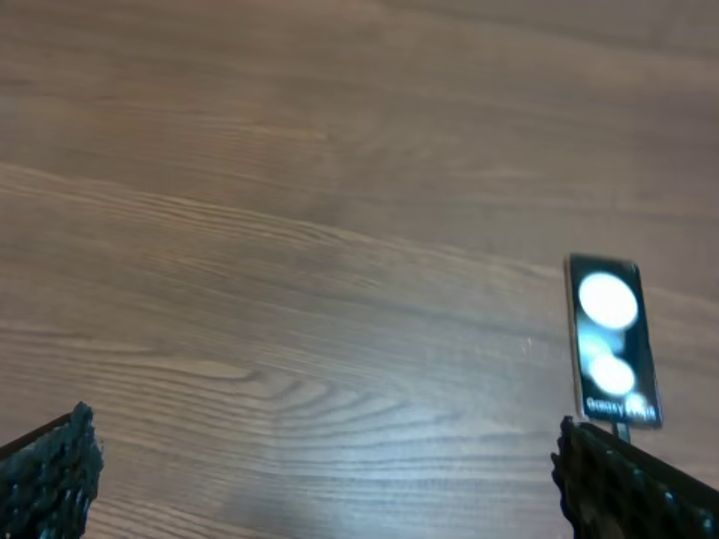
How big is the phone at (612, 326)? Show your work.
Physical size ≈ 16.0 cm
Edges: (607, 259), (620, 422)
Size in pixels = √((620 - 607)² + (422 - 259)²) = 164 px
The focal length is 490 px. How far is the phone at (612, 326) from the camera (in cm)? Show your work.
Distance = focal length × physical size / size in pixels = 490 × 16.0 / 164 = 47.8 cm
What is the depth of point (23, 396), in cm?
41.4
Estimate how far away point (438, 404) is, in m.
0.424
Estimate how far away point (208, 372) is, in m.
0.429
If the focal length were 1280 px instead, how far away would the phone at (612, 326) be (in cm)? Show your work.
Distance = focal length × physical size / size in pixels = 1280 × 16.0 / 164 = 124.9 cm
